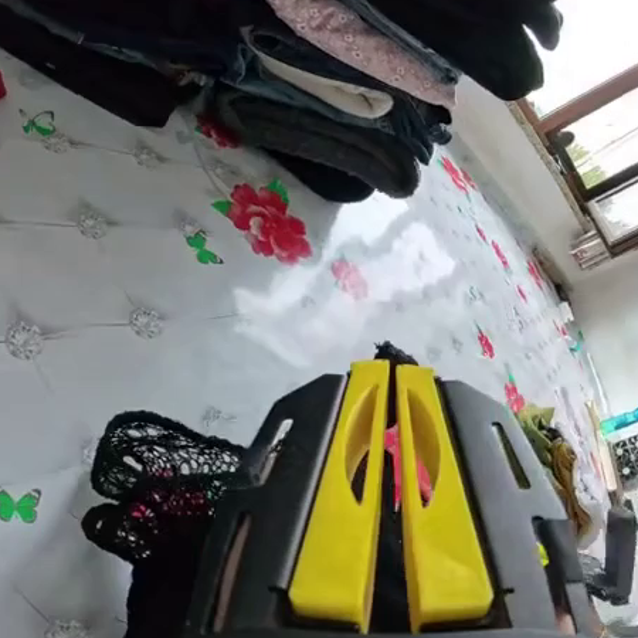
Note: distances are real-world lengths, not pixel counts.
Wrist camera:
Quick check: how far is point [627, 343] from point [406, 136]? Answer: 225.4 cm
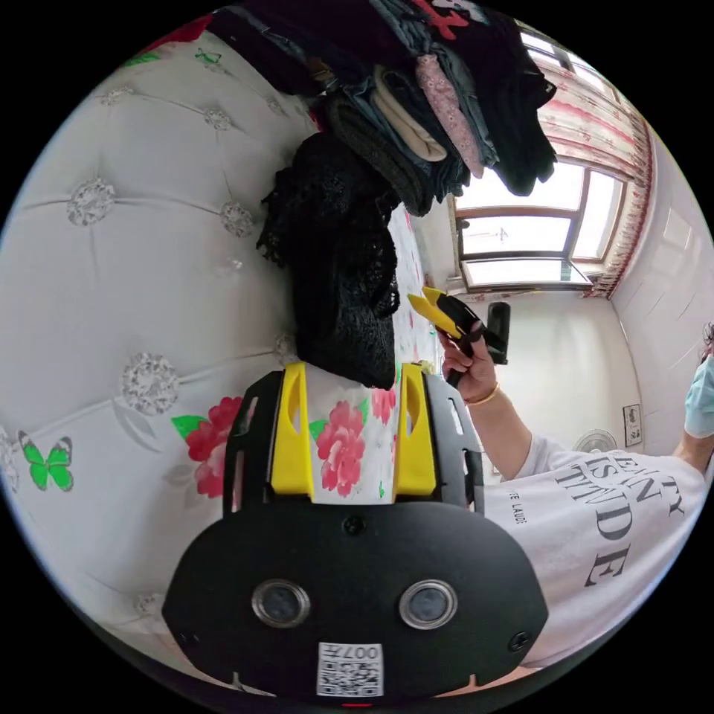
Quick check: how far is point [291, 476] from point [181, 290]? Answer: 12.6 cm
